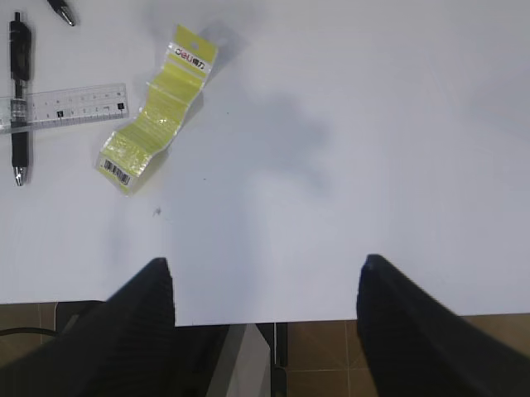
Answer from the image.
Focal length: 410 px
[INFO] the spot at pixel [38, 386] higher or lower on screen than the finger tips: Lower.
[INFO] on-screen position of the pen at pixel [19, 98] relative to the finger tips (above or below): Above.
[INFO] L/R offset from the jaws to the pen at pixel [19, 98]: 20.0 centimeters to the left.
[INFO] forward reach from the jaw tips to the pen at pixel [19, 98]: 24.9 centimeters.
